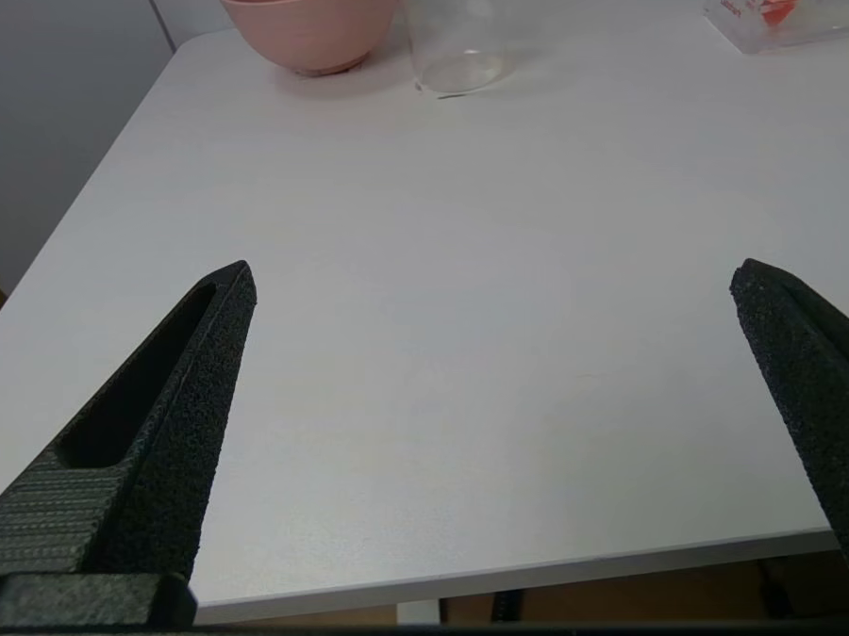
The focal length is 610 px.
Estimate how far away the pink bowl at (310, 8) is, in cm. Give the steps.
Real size ≈ 12.4 cm
Opposite edges: (232, 19), (391, 19)
Size in pixels = 391 - 232 = 159 px
Depth = focal length * real size / size in pixels = 610 * 12.4 / 159 = 47.6 cm
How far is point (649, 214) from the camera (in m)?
0.325
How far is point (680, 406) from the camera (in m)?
0.243
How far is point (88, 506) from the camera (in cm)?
6.8
